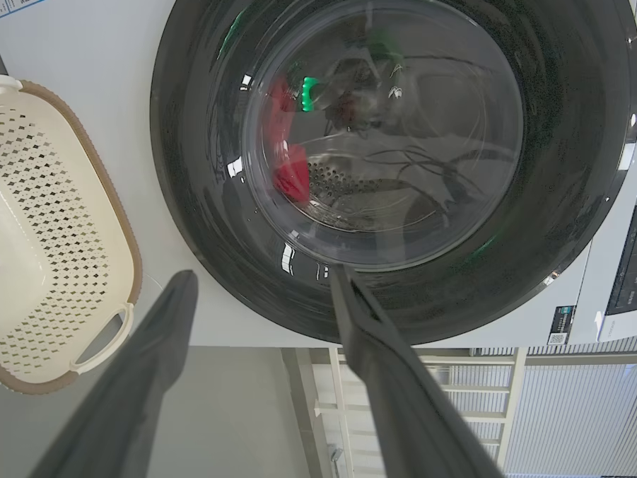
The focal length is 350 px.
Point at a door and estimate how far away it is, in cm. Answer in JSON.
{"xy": [565, 182], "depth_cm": 30.5}
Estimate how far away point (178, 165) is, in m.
0.373
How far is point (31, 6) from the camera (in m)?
0.362
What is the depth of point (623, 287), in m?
0.382
